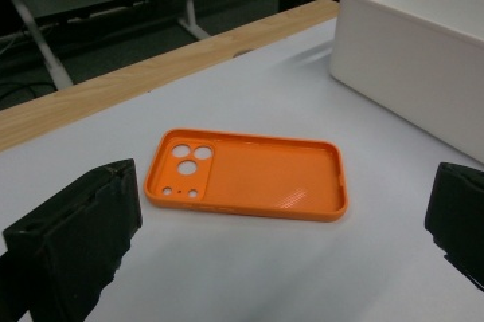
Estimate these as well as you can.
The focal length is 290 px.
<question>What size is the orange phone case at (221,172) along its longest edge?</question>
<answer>~0.15 m.</answer>
